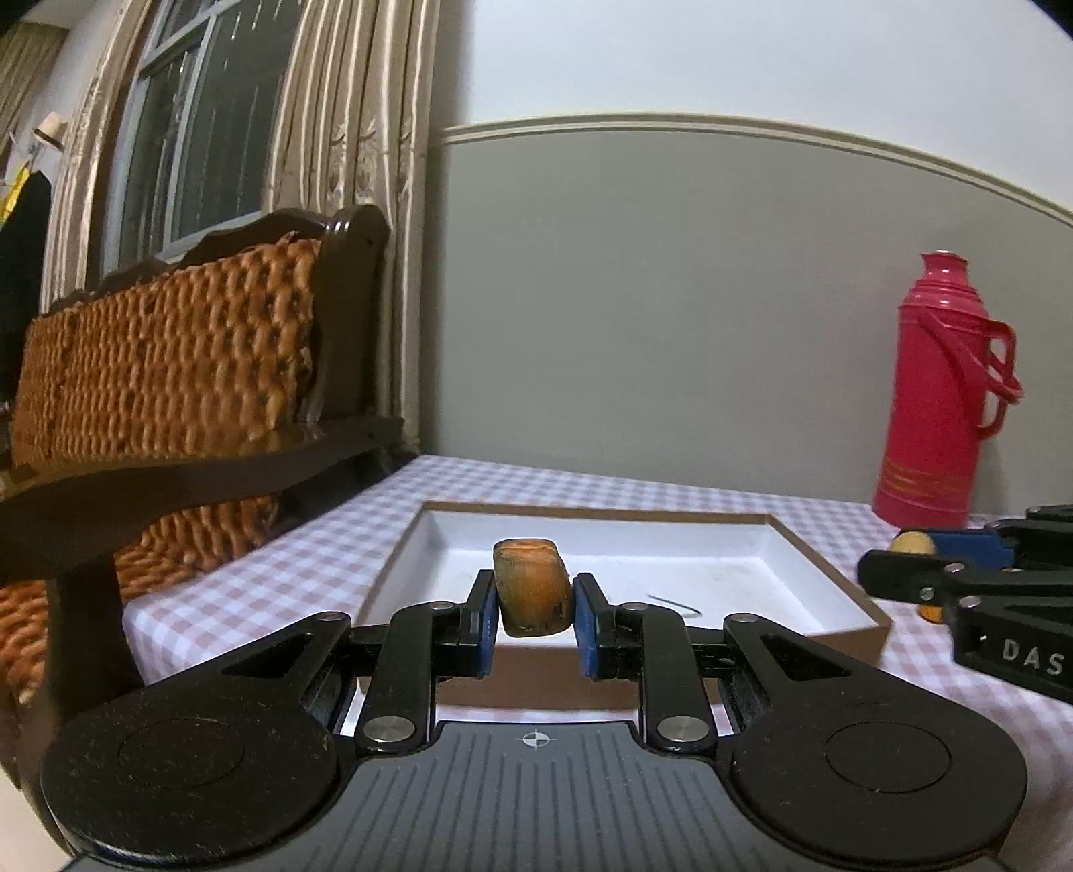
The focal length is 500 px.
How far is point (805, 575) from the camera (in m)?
0.363
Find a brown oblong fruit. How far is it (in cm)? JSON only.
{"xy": [534, 588], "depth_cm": 13.6}
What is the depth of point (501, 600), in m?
0.138
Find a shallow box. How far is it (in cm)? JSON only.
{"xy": [709, 567], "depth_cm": 42.6}
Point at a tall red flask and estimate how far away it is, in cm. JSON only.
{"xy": [947, 370], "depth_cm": 44.7}
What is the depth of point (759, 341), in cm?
65.4
